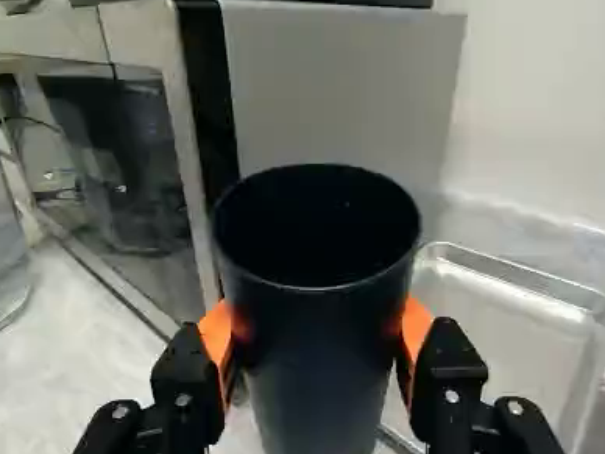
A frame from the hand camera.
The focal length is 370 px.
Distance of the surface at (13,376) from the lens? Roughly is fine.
approximately 39 cm
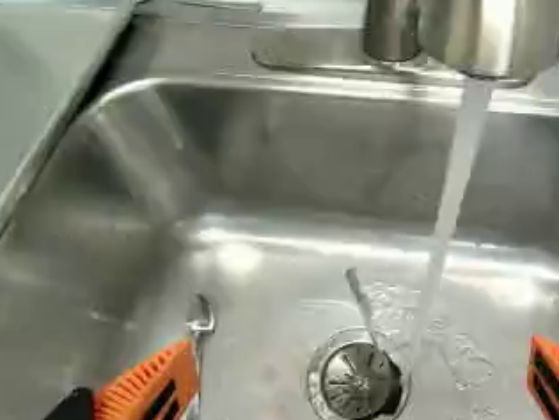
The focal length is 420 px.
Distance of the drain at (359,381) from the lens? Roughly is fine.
approximately 45 cm
